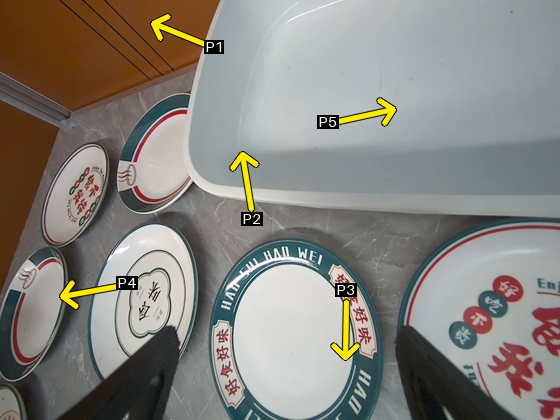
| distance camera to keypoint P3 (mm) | 217 |
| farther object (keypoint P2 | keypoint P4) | keypoint P4 |
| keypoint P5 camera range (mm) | 258 |
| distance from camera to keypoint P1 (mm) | 421 |
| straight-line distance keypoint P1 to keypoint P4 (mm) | 485 |
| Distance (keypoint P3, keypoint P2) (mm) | 249 |
